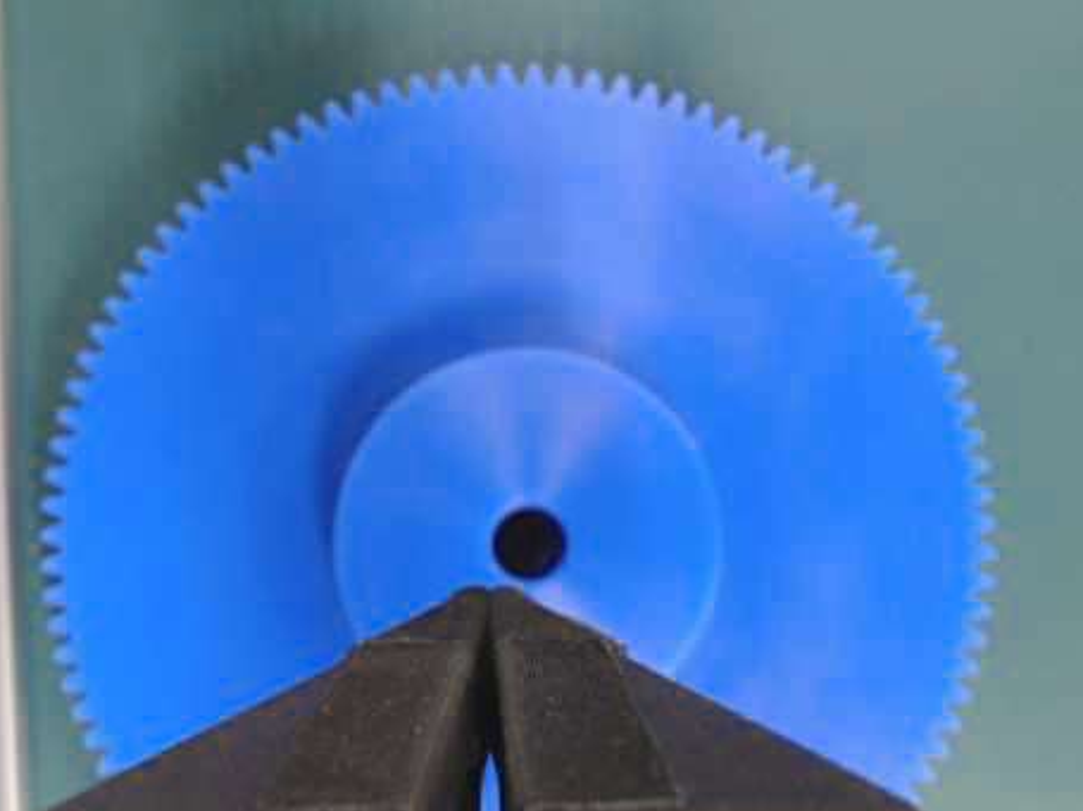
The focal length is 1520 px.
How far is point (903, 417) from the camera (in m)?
0.259
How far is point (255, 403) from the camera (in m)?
0.252
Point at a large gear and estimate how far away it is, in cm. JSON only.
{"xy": [479, 300], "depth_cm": 25.5}
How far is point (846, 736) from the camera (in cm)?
14.5
